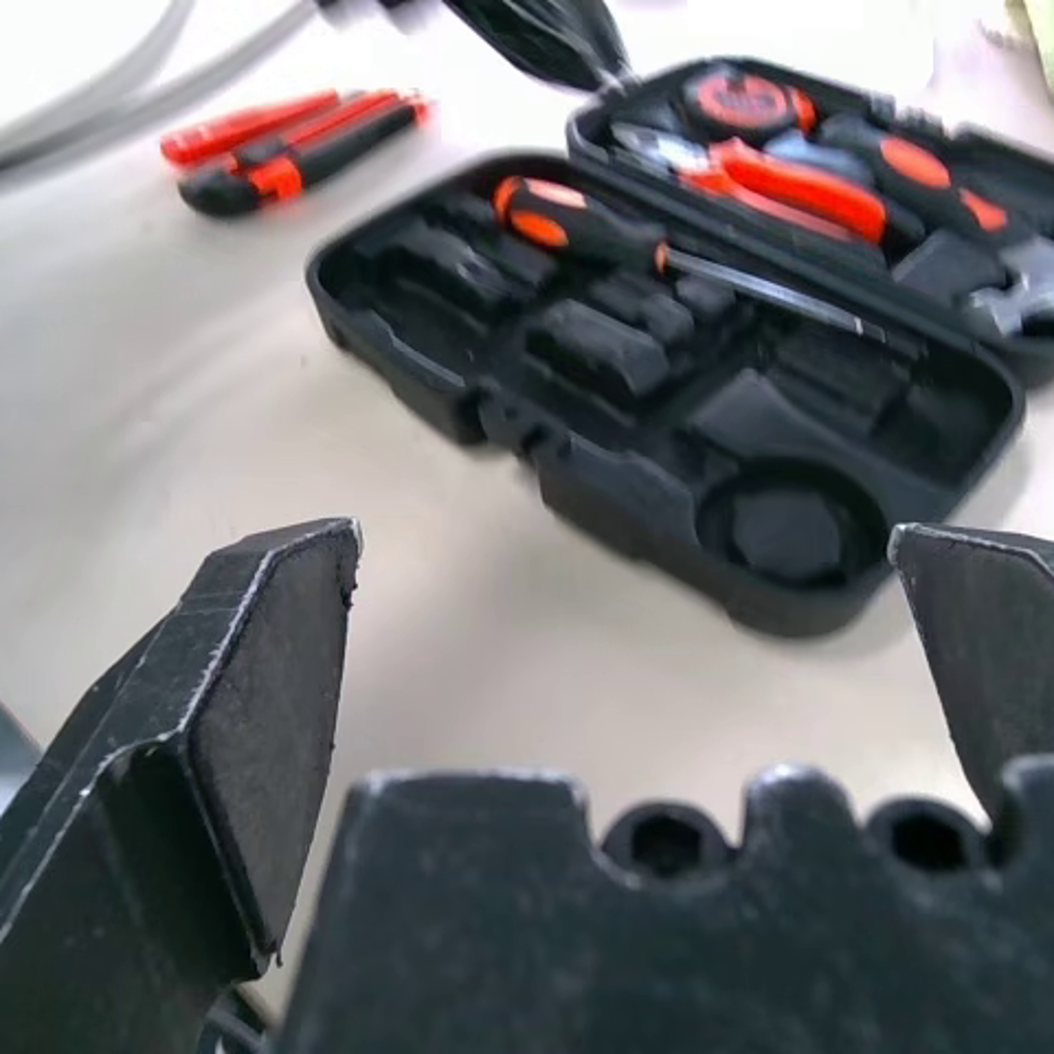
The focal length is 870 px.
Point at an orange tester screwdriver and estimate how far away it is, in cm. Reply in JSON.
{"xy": [565, 220], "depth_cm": 35.5}
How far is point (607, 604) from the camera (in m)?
0.251
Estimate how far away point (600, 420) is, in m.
0.299
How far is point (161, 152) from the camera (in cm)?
41.8
